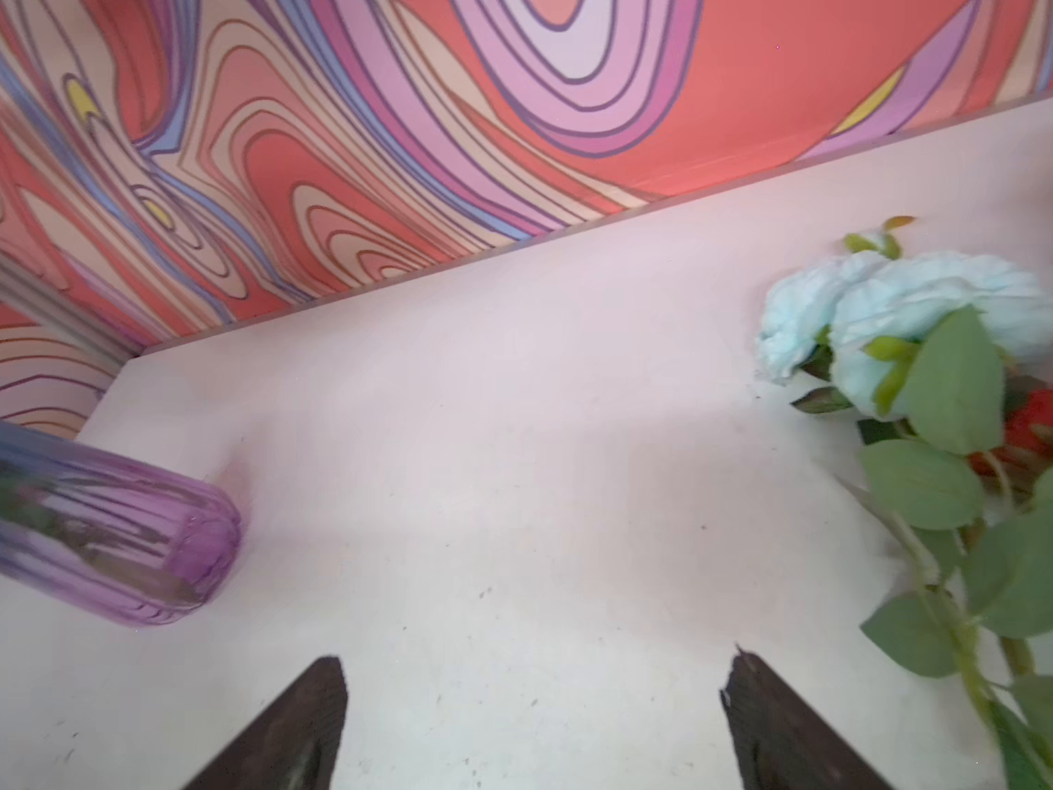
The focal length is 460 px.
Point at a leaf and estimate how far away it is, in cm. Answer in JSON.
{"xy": [957, 376], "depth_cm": 17.7}
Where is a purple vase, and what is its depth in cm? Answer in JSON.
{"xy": [120, 535], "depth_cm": 31.1}
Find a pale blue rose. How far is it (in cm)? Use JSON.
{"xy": [804, 296], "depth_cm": 23.8}
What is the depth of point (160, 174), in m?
0.478
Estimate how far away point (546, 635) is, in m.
0.253
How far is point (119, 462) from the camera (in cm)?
32.3
